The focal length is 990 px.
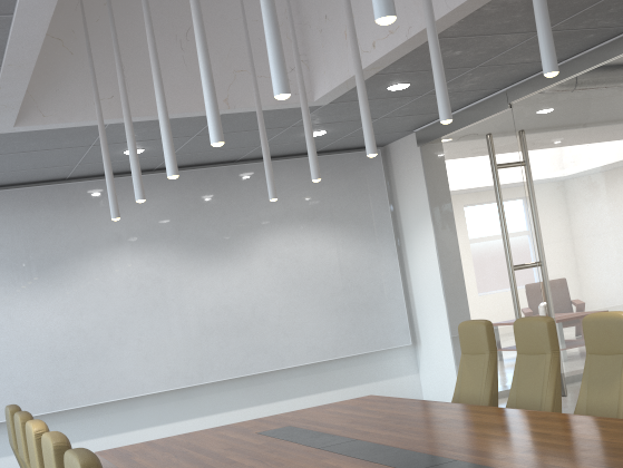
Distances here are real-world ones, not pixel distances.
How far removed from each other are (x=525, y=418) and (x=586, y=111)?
3.95 metres

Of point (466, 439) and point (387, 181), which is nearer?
point (466, 439)

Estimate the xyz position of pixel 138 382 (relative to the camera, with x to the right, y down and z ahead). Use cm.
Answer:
(-194, 167, 1100)

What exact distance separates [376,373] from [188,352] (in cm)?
247

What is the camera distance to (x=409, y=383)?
12.4 m

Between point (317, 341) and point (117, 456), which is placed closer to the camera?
point (117, 456)

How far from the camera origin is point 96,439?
10973 mm

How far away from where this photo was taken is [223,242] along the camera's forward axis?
11.5 metres

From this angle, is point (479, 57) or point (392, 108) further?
point (392, 108)

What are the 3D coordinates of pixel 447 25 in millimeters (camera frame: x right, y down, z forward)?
(939, -1440, 6914)

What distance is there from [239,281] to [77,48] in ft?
13.5

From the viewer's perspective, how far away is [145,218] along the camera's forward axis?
1125 cm

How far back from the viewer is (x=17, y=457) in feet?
20.3

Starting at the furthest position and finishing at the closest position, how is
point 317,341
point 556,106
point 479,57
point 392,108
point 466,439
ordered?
point 317,341
point 392,108
point 556,106
point 479,57
point 466,439

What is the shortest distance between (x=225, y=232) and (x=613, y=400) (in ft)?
20.9

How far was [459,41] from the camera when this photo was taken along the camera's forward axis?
7532 mm

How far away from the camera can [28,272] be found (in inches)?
422

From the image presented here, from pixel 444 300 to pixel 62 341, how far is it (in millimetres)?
4396

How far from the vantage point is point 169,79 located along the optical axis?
27.6ft

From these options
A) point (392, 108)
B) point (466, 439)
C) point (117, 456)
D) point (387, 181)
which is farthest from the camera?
point (387, 181)

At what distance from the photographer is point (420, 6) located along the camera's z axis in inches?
272

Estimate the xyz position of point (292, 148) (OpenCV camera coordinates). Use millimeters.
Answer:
(-221, -989, 11573)

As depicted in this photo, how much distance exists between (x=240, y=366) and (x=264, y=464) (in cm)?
592
